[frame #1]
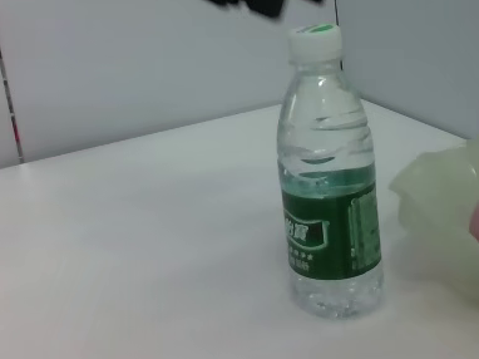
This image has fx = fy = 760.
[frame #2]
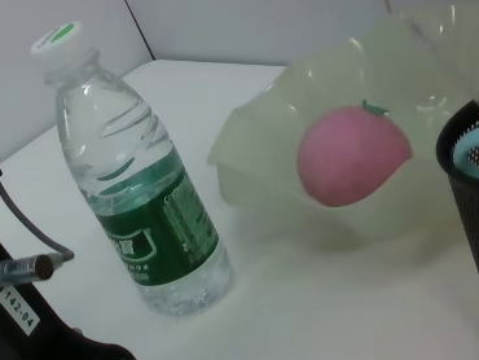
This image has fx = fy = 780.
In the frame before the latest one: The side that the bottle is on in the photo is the right.
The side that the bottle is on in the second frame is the left.
